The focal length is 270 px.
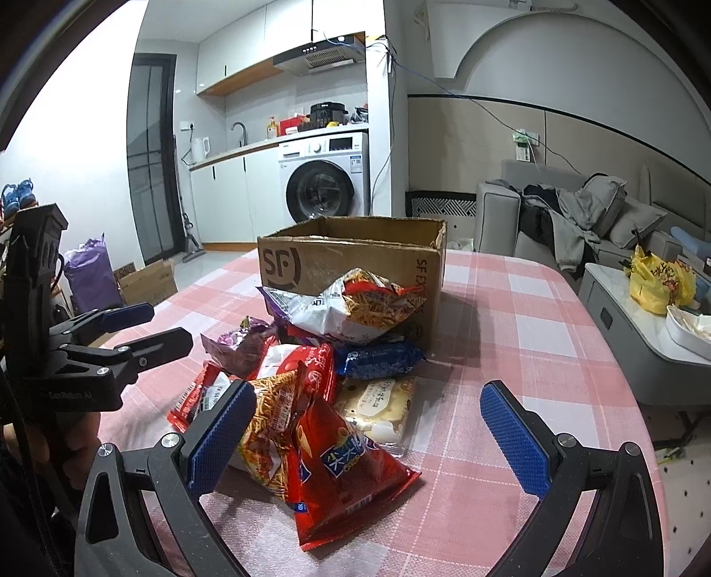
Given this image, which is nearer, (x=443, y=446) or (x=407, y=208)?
(x=443, y=446)

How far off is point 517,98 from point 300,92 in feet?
6.753

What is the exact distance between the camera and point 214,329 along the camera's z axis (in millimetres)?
371

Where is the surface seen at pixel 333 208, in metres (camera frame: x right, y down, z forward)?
(-0.262, -0.753, 1.986)

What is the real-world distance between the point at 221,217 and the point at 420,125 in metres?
2.120

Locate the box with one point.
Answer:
(354,262)

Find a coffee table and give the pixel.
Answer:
(645,320)

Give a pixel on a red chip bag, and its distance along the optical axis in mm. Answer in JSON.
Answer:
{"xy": [351, 462], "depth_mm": 149}

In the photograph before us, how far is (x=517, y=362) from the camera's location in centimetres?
28.8

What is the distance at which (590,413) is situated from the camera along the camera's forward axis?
0.203 m

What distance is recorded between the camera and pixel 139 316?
243 mm

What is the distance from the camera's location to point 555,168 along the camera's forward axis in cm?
164.5

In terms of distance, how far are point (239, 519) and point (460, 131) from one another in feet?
8.461

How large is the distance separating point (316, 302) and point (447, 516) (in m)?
0.221

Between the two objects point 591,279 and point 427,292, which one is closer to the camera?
point 427,292

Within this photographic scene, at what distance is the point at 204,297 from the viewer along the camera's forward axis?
471 mm

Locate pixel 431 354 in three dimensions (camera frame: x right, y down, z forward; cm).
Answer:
(7.5, 5.6, 31.2)

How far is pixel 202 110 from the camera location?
6.553 feet

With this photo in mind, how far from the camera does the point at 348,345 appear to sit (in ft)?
0.840

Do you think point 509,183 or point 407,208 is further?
point 407,208
